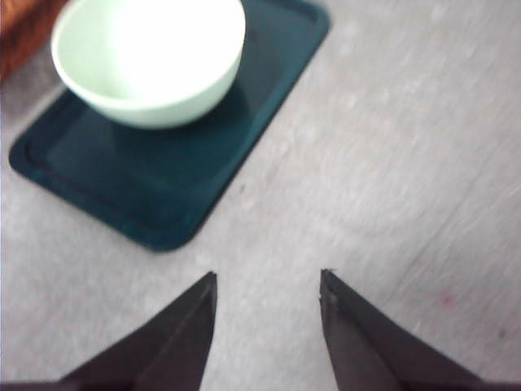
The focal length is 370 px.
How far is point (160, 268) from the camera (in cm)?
25.1
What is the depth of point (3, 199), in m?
0.273
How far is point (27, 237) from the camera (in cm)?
26.0
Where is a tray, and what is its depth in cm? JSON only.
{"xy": [164, 180], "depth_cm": 27.5}
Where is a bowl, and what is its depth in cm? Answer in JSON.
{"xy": [151, 57], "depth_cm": 30.9}
